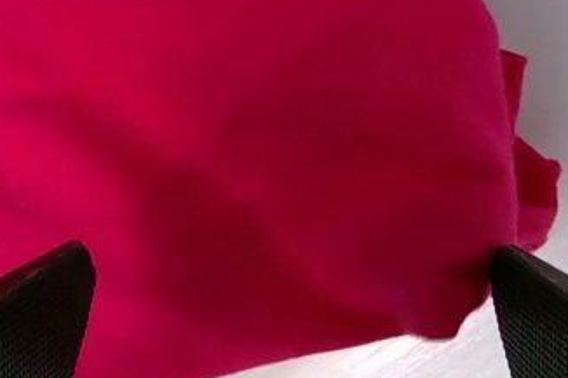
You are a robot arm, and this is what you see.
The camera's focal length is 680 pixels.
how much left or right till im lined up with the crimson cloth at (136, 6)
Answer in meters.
Left 0.037 meters.
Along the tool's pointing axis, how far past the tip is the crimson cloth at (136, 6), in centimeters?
5.5 centimeters.
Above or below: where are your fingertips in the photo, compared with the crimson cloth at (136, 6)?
Below.
